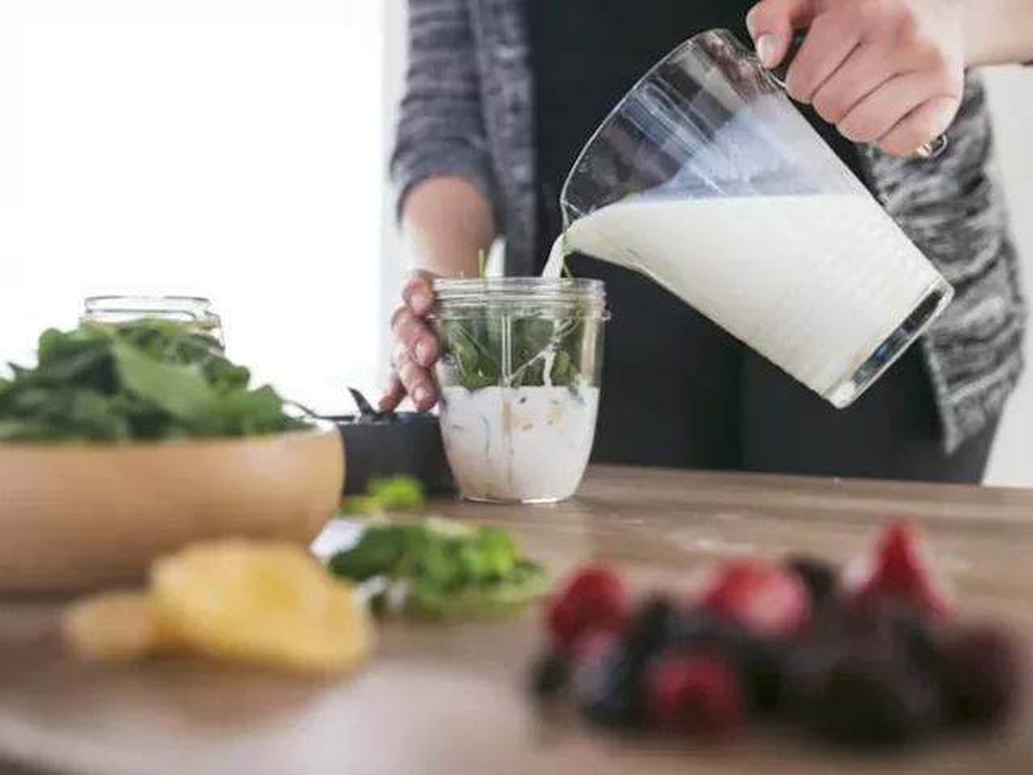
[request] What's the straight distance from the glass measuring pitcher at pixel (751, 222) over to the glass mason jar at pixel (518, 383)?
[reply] 5.9in.
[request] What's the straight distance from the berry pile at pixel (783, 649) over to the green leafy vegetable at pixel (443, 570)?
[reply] 7.1in.
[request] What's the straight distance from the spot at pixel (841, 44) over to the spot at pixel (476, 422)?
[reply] 10.8in.
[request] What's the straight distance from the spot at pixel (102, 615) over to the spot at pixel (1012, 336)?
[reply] 34.1in.
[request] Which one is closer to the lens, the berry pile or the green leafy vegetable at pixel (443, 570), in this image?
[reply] The berry pile.
